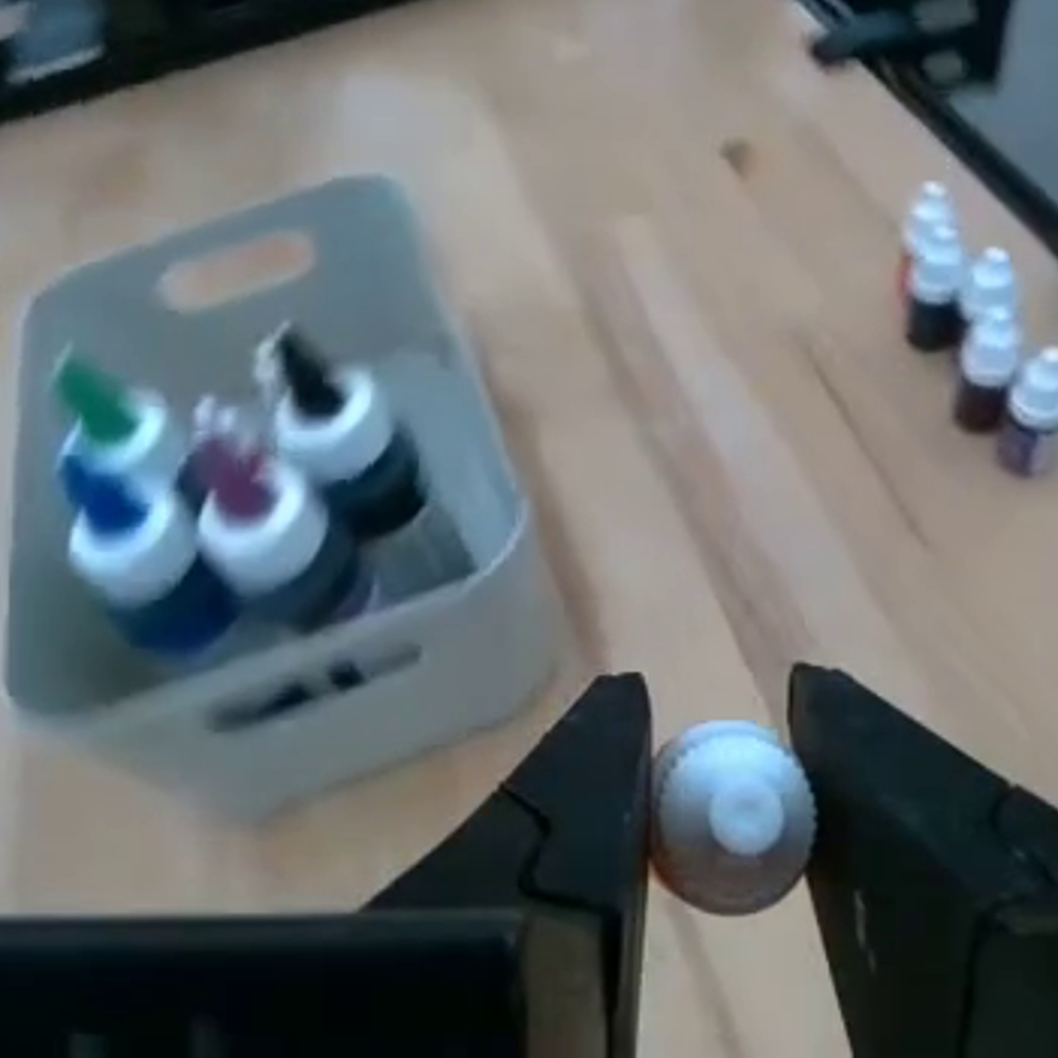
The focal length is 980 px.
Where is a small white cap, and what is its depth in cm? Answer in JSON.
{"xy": [1044, 390], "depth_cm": 30.2}
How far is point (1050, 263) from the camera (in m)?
0.400
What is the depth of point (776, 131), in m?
0.484
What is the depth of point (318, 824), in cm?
29.5
